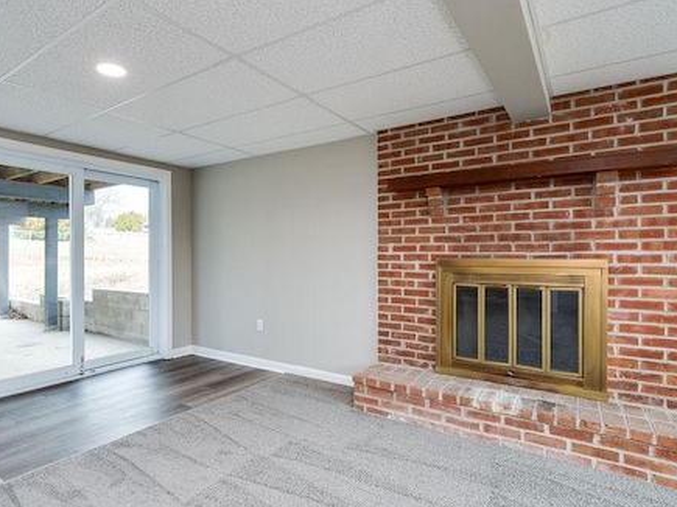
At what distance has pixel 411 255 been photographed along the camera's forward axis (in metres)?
3.45

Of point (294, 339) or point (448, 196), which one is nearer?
point (448, 196)

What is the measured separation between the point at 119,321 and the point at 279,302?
1.81 m

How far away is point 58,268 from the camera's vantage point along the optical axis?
348 centimetres

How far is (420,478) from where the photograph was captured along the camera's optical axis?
2209mm

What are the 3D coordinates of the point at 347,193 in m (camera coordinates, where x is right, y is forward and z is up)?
(0.05, 3.77, 0.55)

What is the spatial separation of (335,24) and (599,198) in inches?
79.9

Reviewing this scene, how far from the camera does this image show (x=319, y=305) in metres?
3.91

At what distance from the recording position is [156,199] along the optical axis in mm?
4410

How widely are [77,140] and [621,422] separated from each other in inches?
177

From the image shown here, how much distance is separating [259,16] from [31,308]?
3.28 m

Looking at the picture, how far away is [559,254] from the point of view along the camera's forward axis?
9.73 feet

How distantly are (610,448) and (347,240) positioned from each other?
227 cm

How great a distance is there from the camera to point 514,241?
3.09 m

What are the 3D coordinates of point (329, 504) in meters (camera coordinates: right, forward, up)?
(-0.06, 1.91, -1.18)

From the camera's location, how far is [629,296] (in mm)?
2786

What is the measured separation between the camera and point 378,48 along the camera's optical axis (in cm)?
217

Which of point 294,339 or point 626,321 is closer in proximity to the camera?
point 626,321

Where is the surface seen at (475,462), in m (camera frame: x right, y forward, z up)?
(0.75, 2.42, -1.18)

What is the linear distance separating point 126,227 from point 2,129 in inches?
55.7

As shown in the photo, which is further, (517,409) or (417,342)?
(417,342)
